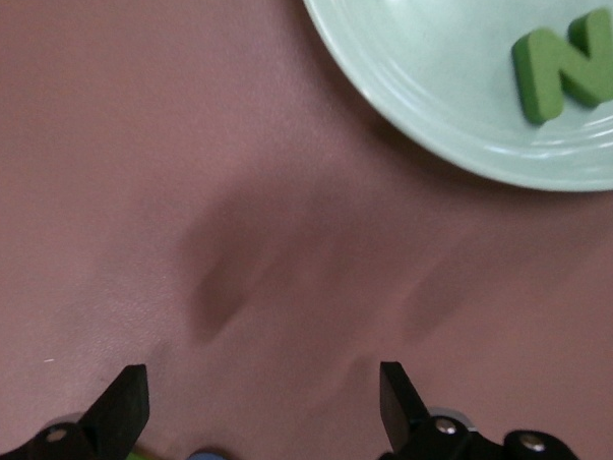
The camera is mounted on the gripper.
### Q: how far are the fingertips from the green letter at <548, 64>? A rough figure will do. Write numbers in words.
sixteen centimetres

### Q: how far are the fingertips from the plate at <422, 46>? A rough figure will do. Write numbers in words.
fourteen centimetres

